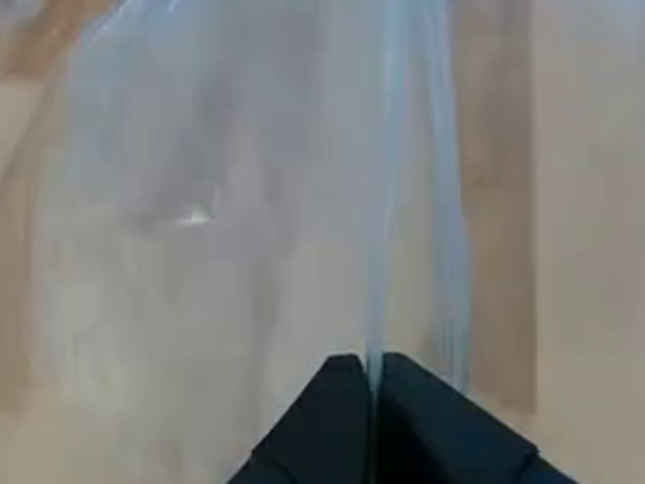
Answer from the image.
- Camera distance of point (547, 89)? Roughly is fine.
- About 36 centimetres
- Distance of point (10, 353) from the lens? Roughly is fine.
- About 28 centimetres
- Where along the depth axis is point (399, 195), counting from the camera? Roughly is fine.
- About 32 centimetres
- How much depth separates point (641, 183) from point (495, 1)? Roughly is fine.
- About 7 centimetres
- please estimate depth for point (262, 307)
Roughly is fine.
- About 29 centimetres
- So how far away from us is point (615, 288) in this picture? Roughly is fine.
- About 30 centimetres
